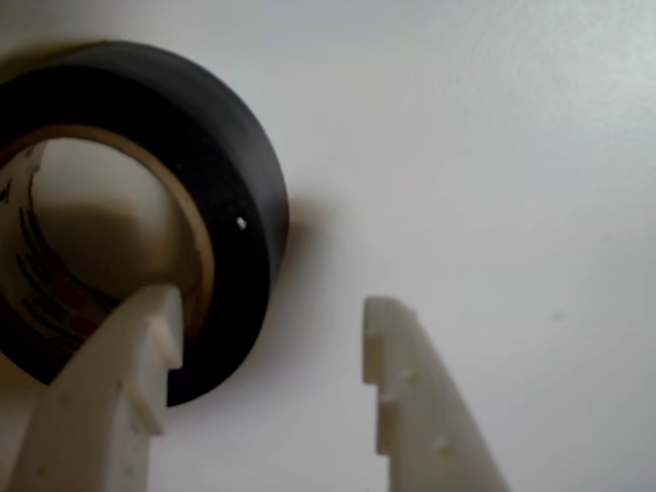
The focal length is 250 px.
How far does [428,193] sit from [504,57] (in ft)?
0.19

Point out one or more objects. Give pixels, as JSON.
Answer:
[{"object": "black tape roll", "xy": [241, 183]}]

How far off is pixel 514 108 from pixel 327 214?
9.1 cm

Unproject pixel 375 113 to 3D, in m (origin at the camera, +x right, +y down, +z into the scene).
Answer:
(0.023, -0.056, 0.107)

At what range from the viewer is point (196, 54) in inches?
4.00

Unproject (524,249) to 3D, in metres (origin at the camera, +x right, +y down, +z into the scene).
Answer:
(0.100, 0.002, 0.124)

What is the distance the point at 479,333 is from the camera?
0.453ft

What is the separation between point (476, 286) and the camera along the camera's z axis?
130 millimetres

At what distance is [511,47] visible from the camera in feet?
0.32

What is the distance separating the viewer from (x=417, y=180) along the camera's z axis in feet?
0.38

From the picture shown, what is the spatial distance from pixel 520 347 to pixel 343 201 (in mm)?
129

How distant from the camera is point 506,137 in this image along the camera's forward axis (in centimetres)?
10.9

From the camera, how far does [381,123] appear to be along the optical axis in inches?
4.27

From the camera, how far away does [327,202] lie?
0.389 feet
